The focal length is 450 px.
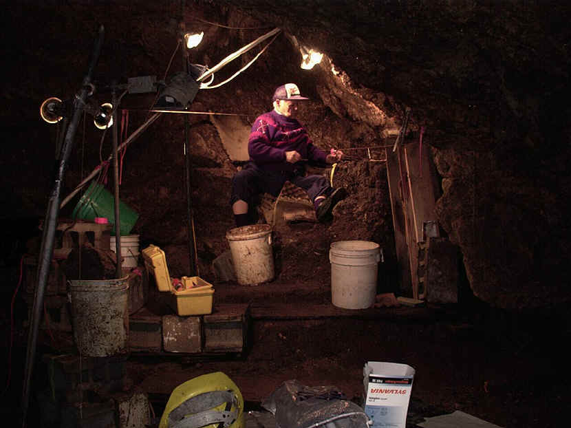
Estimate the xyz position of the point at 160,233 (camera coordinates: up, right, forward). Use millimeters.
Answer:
(-307, -1955, 7090)

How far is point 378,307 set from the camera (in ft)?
17.8

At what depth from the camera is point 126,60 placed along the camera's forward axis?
6.91 meters

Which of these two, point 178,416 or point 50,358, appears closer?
point 178,416

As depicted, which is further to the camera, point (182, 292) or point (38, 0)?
point (38, 0)

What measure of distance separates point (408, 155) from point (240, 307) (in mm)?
2785

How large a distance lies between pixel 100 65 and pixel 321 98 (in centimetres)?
352

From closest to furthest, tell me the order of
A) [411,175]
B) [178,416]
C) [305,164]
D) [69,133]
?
[178,416]
[69,133]
[411,175]
[305,164]

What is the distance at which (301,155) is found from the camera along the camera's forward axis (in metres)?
7.14

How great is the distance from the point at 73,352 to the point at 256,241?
259 centimetres

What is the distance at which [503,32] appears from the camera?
372 cm

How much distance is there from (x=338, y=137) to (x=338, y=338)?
148 inches

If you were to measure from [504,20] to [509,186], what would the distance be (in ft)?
5.66

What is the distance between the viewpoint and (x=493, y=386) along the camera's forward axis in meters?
4.51

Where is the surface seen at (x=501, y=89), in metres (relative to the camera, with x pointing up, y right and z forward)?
(1.14, 1.98, 4.15)

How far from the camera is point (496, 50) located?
390 centimetres

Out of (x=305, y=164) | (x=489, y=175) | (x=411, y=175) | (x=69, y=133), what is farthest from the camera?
(x=305, y=164)

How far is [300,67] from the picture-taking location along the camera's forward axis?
7523mm

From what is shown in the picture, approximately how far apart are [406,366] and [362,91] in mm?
3588

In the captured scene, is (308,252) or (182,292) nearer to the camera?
(182,292)

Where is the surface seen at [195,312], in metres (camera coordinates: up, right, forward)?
(-1.07, -0.98, 4.89)

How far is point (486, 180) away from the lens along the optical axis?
4.81 m

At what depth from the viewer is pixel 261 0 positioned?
12.0 ft
